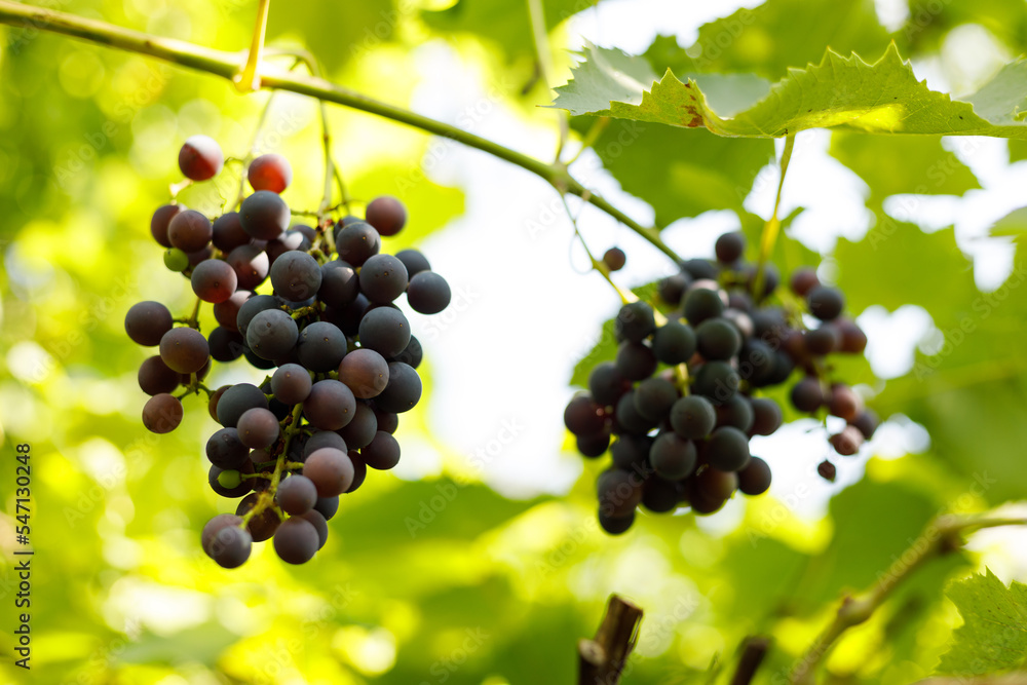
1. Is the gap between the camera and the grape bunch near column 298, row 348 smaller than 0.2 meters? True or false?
False
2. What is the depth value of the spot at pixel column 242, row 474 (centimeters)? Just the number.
34.3
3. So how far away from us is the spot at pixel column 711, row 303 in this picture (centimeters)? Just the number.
44.9
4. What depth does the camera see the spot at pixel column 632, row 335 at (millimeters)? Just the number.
438
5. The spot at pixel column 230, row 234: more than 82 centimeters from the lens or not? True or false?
False
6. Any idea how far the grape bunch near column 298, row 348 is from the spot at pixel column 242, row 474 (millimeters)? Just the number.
48
